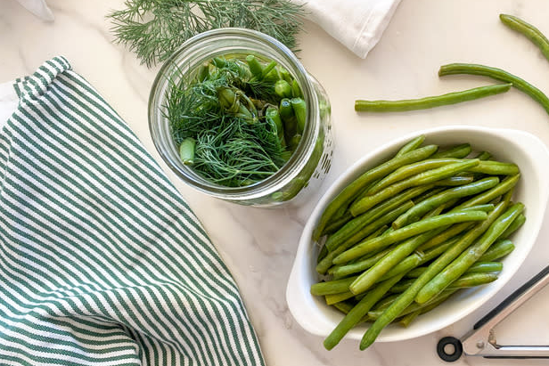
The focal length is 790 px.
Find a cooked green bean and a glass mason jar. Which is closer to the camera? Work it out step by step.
Cooked green bean: pixel (431, 99), depth ≈ 62.0 cm
Glass mason jar: pixel (307, 148), depth ≈ 51.0 cm
Depths: 51.0 < 62.0
Closer to the camera: glass mason jar
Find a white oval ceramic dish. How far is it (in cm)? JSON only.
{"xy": [465, 300], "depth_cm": 56.7}
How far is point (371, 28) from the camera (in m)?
0.60
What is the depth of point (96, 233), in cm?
63.0
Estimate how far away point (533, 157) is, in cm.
56.0
